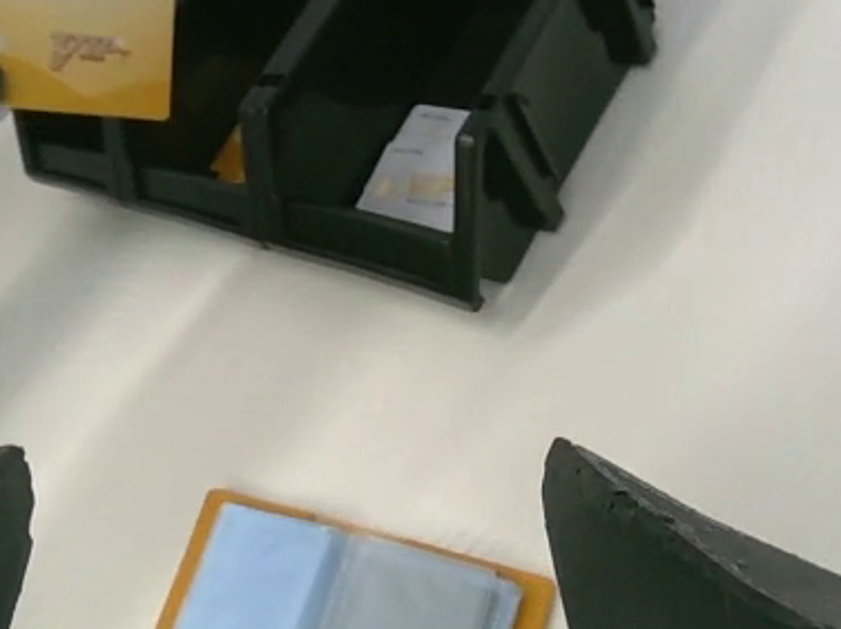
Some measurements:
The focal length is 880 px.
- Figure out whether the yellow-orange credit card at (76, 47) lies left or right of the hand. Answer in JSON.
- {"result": "left"}
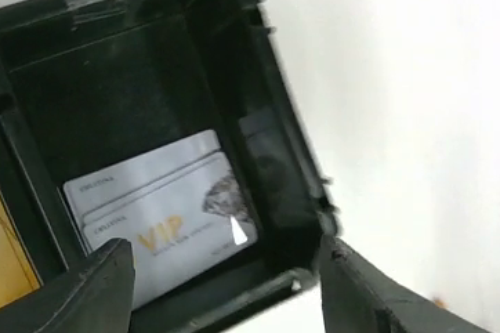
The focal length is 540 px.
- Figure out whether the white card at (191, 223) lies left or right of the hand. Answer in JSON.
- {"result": "left"}
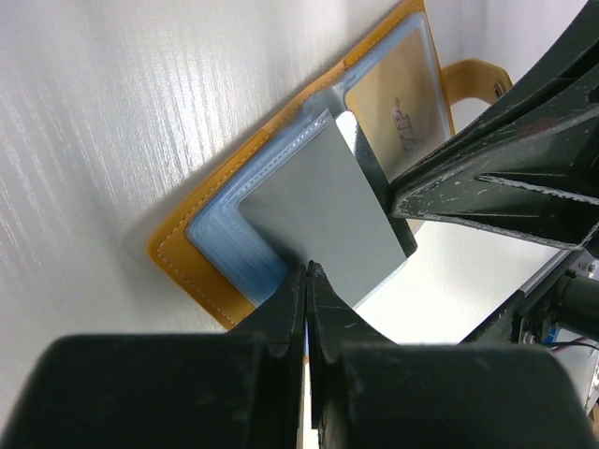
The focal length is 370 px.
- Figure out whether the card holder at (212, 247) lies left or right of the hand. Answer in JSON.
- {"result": "left"}
